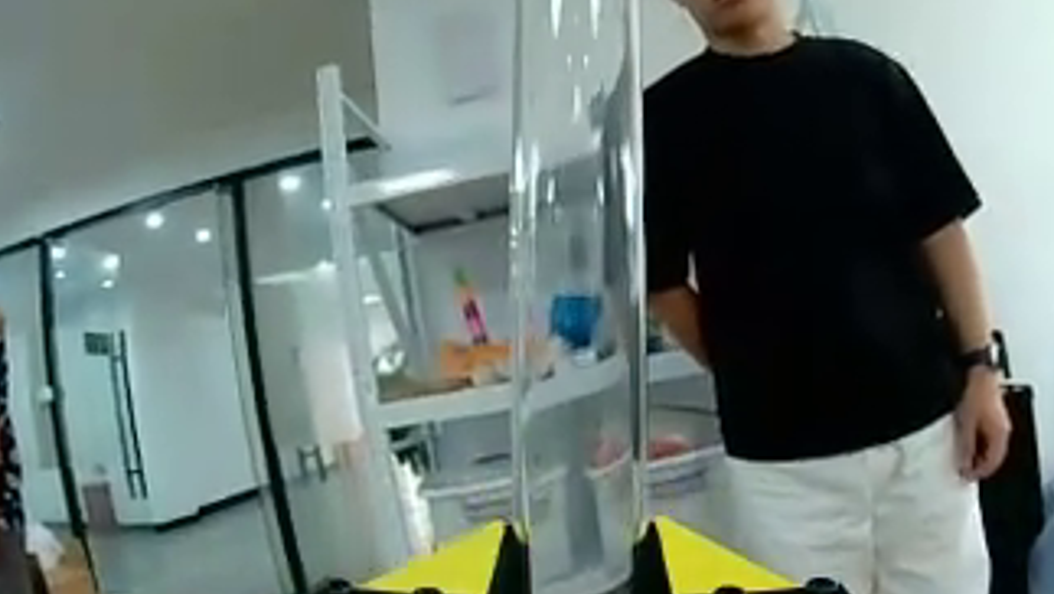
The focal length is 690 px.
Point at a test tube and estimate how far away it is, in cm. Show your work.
Pixel: (572, 57)
Endpoints: (513, 449), (637, 447)
Apparent size = √((637 − 513)² + (449 − 447)²) = 124 px
Physical size ≈ 1.9 cm
Depth = focal length × physical size ÷ apparent size = 690 × 1.9 ÷ 124 = 10.6 cm
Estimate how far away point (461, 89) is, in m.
1.94
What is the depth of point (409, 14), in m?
1.98
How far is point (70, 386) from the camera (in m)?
3.42
